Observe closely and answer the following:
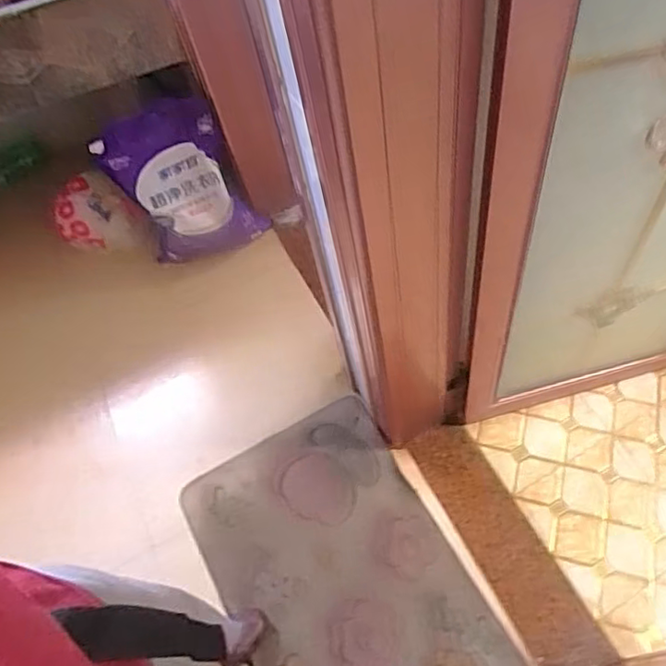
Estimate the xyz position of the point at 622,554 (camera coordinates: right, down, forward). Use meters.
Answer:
(0.629, 0.478, 1.197)

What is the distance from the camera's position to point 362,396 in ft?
4.801

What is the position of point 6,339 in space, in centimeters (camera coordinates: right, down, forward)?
(-91.4, 1.7, 184.9)

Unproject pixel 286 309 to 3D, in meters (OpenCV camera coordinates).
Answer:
(-0.113, -0.067, 1.664)

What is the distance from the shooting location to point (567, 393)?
1378 millimetres

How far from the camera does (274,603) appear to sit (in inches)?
49.62

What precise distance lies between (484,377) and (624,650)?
1.963 feet

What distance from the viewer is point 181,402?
1588 mm

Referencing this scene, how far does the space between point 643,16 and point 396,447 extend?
1.022 meters

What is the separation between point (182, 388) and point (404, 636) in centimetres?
82.1

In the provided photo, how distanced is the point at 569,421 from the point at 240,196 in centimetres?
108.9

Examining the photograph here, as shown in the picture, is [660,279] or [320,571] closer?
[660,279]

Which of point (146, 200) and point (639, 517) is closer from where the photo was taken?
point (639, 517)

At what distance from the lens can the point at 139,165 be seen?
60.28 inches

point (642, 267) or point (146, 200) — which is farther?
point (146, 200)

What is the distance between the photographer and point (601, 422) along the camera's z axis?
1.349 meters

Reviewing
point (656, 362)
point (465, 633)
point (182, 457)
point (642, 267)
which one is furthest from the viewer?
point (182, 457)

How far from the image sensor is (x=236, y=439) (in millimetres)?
1478

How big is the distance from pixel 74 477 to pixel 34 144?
98.8cm

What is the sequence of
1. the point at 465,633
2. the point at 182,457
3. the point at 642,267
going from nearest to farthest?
the point at 642,267 → the point at 465,633 → the point at 182,457

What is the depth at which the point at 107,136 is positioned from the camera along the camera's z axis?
145.6 centimetres

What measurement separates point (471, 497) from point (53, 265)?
55.51 inches

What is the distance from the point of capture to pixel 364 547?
1.285 m
